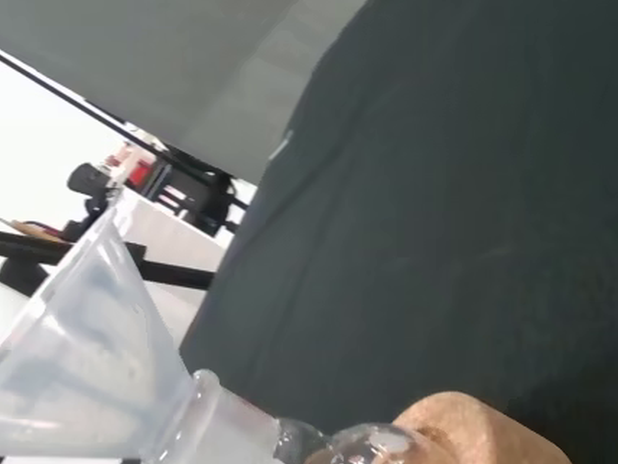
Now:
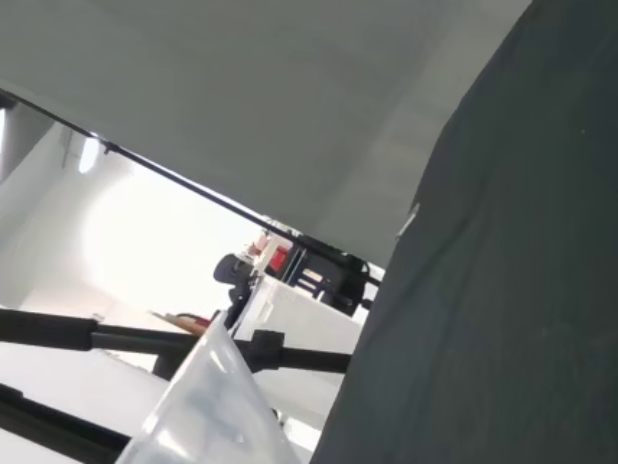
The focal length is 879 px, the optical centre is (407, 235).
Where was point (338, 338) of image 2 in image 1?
[200, 257]
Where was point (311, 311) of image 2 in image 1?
[172, 228]
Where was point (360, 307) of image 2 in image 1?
[223, 228]
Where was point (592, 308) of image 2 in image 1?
[446, 239]
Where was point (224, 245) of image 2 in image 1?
[81, 152]
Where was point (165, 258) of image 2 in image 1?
[15, 160]
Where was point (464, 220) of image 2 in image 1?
[336, 149]
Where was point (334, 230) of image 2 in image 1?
[202, 148]
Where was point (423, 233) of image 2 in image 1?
[295, 158]
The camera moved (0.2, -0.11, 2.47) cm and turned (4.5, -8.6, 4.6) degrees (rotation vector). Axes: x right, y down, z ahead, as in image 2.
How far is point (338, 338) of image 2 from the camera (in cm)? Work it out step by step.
Same point in image 1: (200, 257)
Lens distortion: small
Without the rotation = (200, 257) rotated by (-4.5, 8.6, -4.6) degrees = (340, 336)
Disparity in x = 340 − 338 = 2 px, too small to triangulate
Depth ≈ 278.9 cm
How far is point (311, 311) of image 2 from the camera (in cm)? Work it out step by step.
Same point in image 1: (172, 228)
Lens distortion: small
Without the rotation = (172, 228) rotated by (-4.5, 8.6, -4.6) degrees = (311, 310)
Disparity in y = 310 − 311 = -1 px, too small to triangulate
Depth ≈ 278.8 cm
